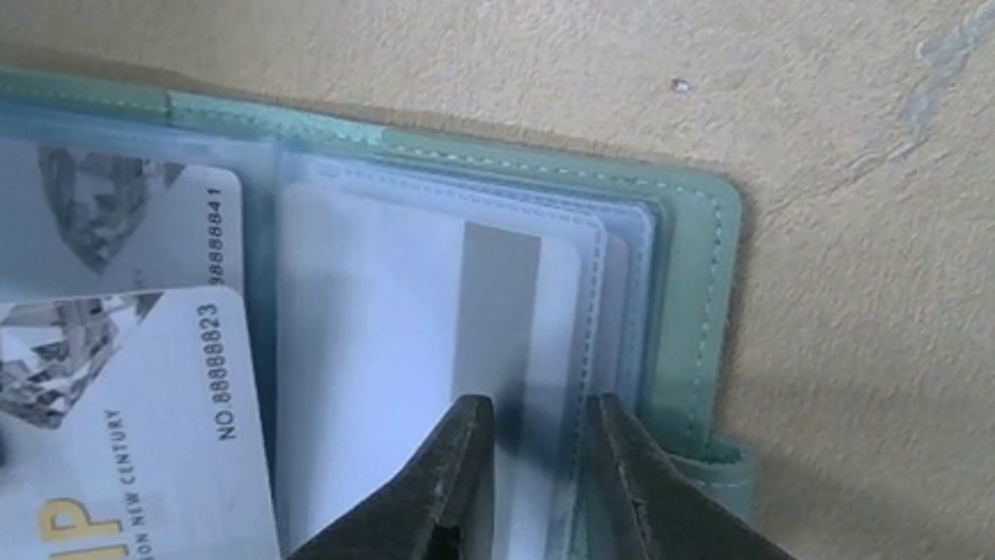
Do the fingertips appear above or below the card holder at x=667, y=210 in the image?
Below

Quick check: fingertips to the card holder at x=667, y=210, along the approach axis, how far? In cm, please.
Approximately 2.5 cm

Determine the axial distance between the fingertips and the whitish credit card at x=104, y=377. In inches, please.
Approximately 0.2 in

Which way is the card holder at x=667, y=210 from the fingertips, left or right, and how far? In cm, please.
Right: 2.0 cm

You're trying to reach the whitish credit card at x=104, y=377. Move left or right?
Left

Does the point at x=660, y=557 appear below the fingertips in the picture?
Yes

